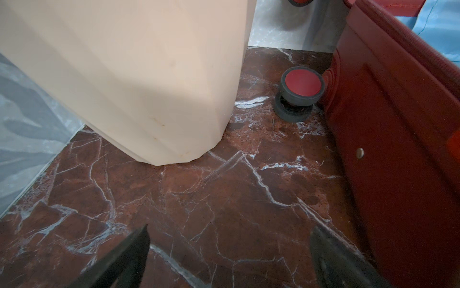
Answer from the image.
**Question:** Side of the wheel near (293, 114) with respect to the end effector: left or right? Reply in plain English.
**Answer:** It's right for the wheel near (293, 114).

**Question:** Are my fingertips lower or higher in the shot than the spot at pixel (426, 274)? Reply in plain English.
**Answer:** The fingertips are higher in the shot.

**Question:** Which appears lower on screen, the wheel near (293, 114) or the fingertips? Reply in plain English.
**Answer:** The fingertips are lower in the image.

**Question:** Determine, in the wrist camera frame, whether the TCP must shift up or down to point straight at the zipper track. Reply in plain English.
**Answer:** Up, in the camera frame.

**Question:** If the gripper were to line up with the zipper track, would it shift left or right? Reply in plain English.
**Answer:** Hmm, right.

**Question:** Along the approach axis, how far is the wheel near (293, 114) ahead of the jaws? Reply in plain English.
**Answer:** The wheel near (293, 114) is 15 centimetres ahead.

